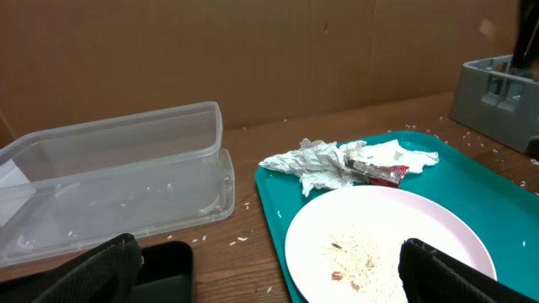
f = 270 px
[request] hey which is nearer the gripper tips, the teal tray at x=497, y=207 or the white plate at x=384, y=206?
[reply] The white plate.
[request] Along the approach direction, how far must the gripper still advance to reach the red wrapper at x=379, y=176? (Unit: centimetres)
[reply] 22.7 cm.
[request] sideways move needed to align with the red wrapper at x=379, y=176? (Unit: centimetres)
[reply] Right: 13.8 cm.
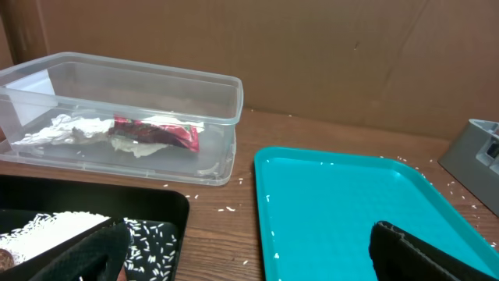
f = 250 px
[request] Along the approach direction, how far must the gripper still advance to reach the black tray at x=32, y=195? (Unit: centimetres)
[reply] 14.3 cm.
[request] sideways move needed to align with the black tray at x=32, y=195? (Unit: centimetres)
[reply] Left: 23.2 cm.
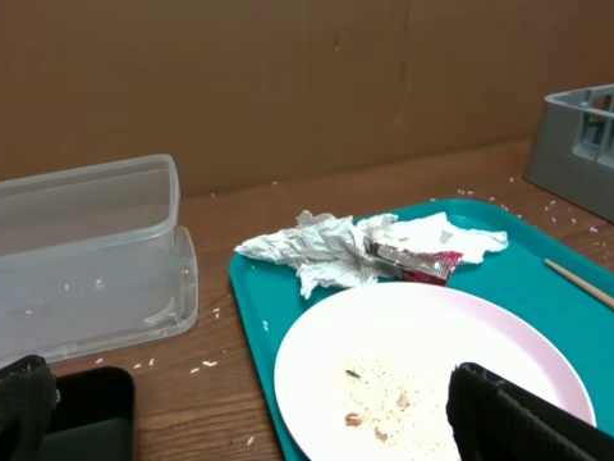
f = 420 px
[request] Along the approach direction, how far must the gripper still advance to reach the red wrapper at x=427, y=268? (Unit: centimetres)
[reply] 22.3 cm.
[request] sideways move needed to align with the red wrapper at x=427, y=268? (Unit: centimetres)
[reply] Right: 14.5 cm.
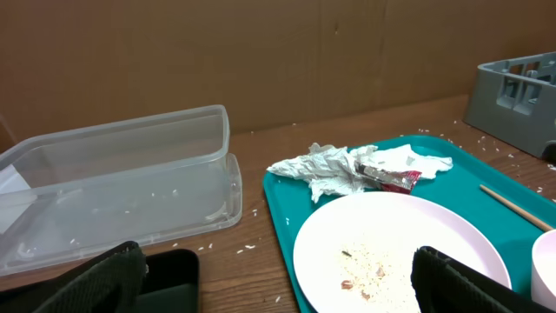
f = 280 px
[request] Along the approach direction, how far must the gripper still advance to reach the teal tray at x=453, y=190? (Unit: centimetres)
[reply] 23.9 cm.
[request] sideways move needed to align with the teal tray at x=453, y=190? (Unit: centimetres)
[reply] Right: 22.7 cm.
